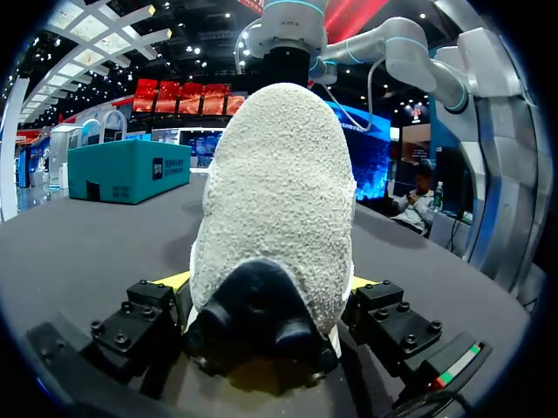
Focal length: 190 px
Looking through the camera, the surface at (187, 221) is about 0.270 m away.
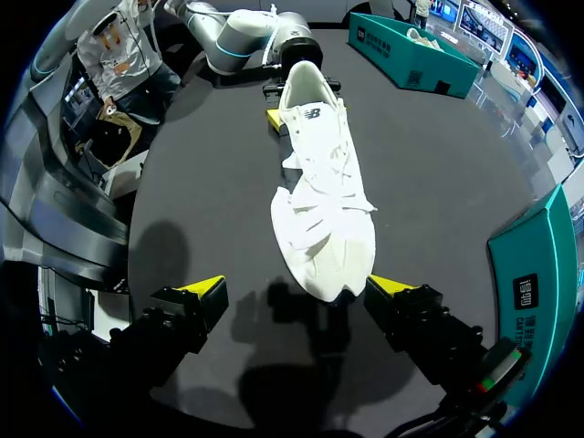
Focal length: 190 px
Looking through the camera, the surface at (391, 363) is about 0.161 m away.
